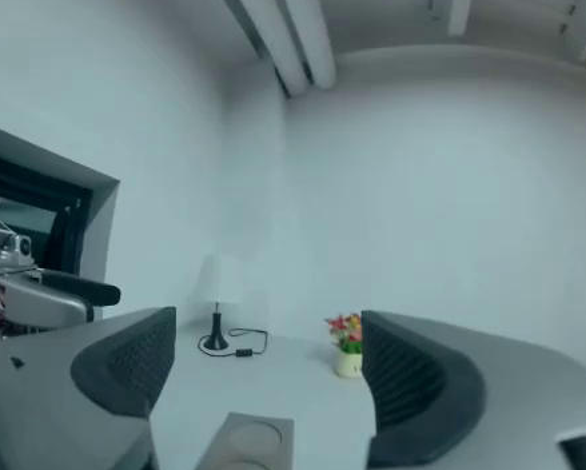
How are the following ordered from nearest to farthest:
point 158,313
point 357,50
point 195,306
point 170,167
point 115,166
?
1. point 158,313
2. point 115,166
3. point 170,167
4. point 195,306
5. point 357,50

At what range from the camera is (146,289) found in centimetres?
68.4

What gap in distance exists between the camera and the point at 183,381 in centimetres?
44.5

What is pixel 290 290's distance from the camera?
3.927 ft

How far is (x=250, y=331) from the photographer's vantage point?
936 mm

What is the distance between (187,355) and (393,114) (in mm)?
1659

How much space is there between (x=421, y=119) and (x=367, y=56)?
670mm

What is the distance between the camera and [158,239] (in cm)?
75.0

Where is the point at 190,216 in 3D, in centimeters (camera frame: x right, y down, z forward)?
(-52.7, -8.7, 94.3)

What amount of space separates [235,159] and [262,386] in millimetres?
1158

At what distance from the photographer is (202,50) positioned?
0.94 m

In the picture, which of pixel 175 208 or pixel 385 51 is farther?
pixel 385 51

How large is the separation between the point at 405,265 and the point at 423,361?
3.725 ft

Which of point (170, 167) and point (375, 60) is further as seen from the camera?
point (375, 60)

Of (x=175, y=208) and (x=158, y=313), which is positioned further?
(x=175, y=208)

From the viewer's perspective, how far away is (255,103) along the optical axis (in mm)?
1190

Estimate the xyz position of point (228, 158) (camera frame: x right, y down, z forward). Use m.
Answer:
(-0.406, -0.493, 1.182)

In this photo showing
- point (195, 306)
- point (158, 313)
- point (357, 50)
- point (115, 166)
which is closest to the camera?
point (158, 313)

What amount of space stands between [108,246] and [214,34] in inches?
60.49

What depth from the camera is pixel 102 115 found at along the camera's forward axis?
450 millimetres

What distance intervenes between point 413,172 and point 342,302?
0.84 meters

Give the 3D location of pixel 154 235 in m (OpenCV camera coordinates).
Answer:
(-0.583, 0.013, 0.728)

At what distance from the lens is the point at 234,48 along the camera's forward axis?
109.6 centimetres
